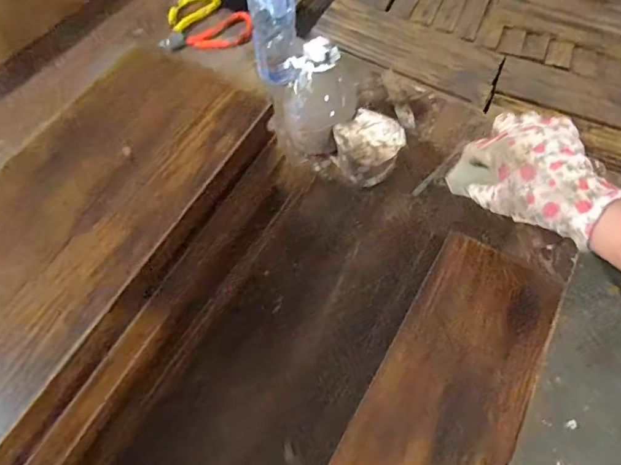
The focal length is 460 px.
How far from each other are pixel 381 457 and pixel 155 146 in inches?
11.21

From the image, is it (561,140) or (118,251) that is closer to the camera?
(118,251)

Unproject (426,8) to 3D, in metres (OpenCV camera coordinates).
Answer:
(0.370, -0.711, 1.446)

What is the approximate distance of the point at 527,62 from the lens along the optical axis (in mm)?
1337

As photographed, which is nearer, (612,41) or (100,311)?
(100,311)

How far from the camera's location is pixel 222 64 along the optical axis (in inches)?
27.43

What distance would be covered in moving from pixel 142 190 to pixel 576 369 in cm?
128.0

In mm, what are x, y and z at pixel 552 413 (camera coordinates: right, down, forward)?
(629, 471, 1155)

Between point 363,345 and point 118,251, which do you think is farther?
point 363,345

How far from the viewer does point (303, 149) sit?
1.942 feet

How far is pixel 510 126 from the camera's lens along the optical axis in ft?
1.310

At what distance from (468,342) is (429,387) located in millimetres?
53

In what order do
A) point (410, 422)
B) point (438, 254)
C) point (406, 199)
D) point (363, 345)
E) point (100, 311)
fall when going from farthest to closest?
1. point (406, 199)
2. point (363, 345)
3. point (438, 254)
4. point (410, 422)
5. point (100, 311)

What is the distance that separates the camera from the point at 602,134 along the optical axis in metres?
1.242

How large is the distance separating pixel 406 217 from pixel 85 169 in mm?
361

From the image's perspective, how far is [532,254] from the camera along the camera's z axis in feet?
1.714

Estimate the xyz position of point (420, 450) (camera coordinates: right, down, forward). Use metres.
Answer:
(0.088, 0.174, 0.363)

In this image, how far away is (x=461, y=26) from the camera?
138.5 centimetres

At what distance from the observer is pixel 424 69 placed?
1.397m

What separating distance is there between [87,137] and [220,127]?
83mm

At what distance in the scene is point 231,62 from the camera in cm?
69.7

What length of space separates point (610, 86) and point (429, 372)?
134.9 cm

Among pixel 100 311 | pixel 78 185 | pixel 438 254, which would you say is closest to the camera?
pixel 100 311
